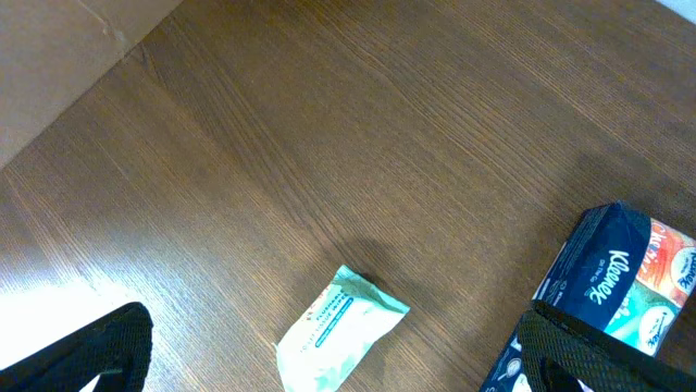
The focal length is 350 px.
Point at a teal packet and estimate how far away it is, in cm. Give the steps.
Position in the image: (353, 314)
Opposite edges: (304, 312), (360, 359)
Size in the image = √((360 − 304)² + (359 − 312)²) = 73 px
Real size ≈ 6.1 cm
Depth = focal length × real size / size in the image = 350 × 6.1 / 73 = 29.2 cm
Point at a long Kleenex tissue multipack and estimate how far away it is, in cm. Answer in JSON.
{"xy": [620, 279], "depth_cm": 25.8}
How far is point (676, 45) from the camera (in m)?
0.350
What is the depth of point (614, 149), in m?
0.336
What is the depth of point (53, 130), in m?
0.415
